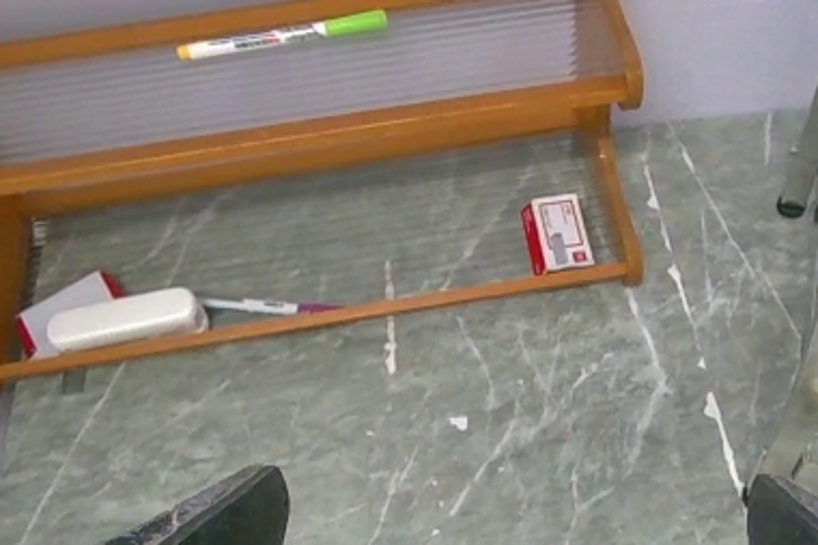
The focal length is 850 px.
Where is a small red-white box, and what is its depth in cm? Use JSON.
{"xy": [554, 222], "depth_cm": 65.2}
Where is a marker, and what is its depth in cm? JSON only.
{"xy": [373, 20], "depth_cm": 57.7}
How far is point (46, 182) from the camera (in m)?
0.521
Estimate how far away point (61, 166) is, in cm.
52.4
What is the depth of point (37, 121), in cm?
61.3
